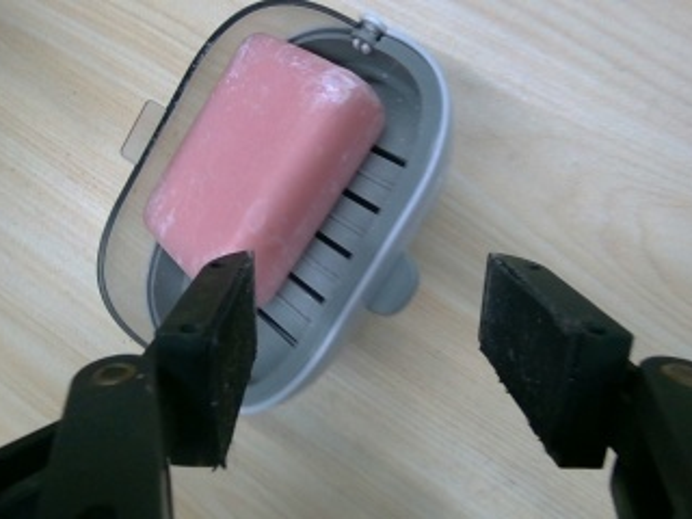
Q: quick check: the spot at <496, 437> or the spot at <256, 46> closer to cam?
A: the spot at <256, 46>
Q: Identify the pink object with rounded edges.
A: It is a bar of soap.
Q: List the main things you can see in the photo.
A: Soap bar, soap dish, gripper jaws, wooden surface
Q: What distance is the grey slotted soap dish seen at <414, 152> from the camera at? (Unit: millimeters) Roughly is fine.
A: about 151 mm
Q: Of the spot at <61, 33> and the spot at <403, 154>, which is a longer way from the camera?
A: the spot at <61, 33>
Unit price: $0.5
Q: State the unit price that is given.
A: The unit price is $0.5.
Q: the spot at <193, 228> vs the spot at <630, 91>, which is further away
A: the spot at <630, 91>
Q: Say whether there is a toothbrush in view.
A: No, there isn't.
